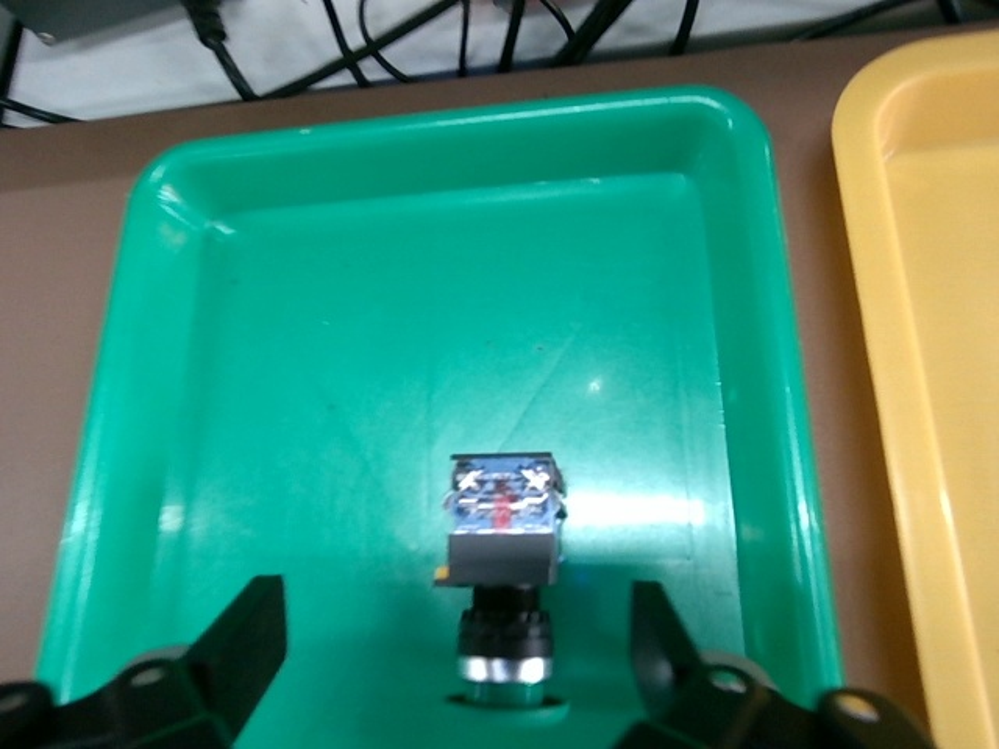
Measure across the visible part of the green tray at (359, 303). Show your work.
Physical size ≈ 24.8 cm
Edges: (77, 479), (803, 398)
Apparent size = √((803 - 77)² + (479 - 398)²) = 731 px
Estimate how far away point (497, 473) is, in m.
0.189
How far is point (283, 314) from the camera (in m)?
0.249
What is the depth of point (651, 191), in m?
0.239
